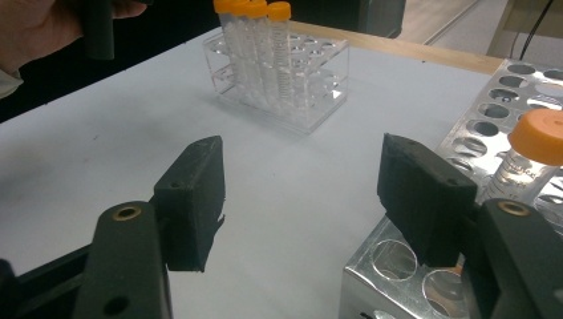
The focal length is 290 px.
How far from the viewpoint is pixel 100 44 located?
269mm

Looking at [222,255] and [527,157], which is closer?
[527,157]

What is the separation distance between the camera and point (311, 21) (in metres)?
1.40

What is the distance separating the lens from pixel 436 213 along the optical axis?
0.07 m

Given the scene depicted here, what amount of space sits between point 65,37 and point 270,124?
8.11 inches

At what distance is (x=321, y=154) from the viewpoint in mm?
289

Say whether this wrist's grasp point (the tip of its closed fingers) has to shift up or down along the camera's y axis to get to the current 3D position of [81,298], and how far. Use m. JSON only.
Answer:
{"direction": "down", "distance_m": 0.016}

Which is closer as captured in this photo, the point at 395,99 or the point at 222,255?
the point at 222,255

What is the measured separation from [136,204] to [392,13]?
2026mm

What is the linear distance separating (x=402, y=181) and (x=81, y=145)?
37.4 cm

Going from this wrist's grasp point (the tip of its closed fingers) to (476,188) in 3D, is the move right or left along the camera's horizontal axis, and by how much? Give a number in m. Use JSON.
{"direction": "right", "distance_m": 0.039}

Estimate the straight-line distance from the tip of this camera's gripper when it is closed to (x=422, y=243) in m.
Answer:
0.05

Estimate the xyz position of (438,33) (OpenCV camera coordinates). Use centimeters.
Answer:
(114.0, -90.7, 207.4)

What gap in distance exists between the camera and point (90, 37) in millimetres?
264

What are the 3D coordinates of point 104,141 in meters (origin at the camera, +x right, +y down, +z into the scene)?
(-0.211, -0.021, 0.342)

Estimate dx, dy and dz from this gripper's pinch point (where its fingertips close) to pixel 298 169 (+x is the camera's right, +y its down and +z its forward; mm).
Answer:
(7, 3, 165)

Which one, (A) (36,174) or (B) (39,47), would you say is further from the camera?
(A) (36,174)

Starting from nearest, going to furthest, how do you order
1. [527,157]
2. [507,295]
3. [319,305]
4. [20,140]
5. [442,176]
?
[507,295] < [442,176] < [527,157] < [319,305] < [20,140]

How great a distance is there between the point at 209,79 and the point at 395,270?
1.256 feet

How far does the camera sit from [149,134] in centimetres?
34.4

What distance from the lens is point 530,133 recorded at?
0.332ft

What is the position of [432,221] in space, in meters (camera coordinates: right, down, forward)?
(0.040, 0.016, 0.075)

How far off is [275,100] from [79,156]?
23.3cm

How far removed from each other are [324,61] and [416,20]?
249.8 centimetres

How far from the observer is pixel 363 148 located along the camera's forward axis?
28.9 centimetres

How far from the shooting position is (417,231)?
3.23 inches

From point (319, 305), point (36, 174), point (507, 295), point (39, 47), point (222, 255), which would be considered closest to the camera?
point (507, 295)
